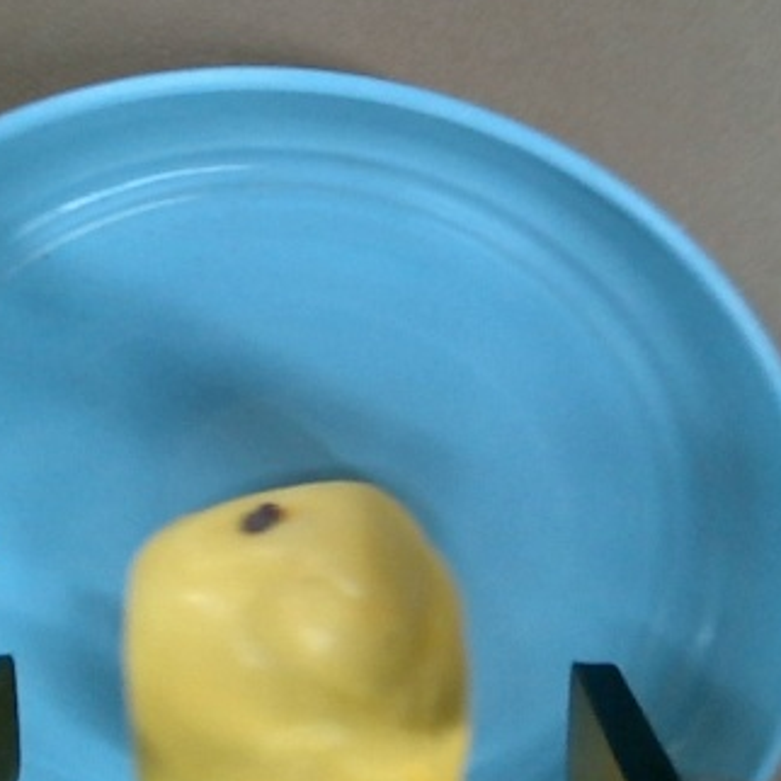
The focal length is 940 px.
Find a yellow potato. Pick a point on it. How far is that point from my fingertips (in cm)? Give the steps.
Where the fingertips would meet: pixel (300, 682), depth ≈ 16.4 cm
Yellow potato: pixel (299, 690), depth ≈ 14.2 cm
Ahead = object depth - fingertip depth = 14.2 - 16.4 = -2.2 cm
Right of the fingertips ≈ 0.1 cm
Down from the fingertips ≈ -0.7 cm
Distance = √(ahead² + right² + down²) = √((-2.2)² + 0.1² + (-0.7)²) = 2.3 cm
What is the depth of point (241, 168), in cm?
15.4
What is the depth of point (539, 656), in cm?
18.6
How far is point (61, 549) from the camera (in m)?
0.178
